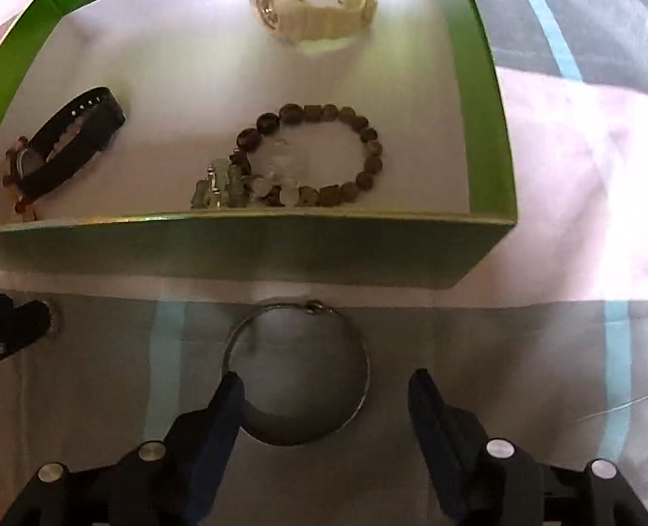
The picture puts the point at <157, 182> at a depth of 17.4 cm.
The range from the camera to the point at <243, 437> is 13.9 cm.
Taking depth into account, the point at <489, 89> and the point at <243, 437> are 15.2 cm apart.
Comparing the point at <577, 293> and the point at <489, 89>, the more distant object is the point at <577, 293>.
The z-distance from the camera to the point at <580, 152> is 15.2 cm.
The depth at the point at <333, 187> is 15.5 cm.
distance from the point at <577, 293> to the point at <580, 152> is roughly 7.5 cm
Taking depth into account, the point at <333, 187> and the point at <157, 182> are 9.1 cm apart.
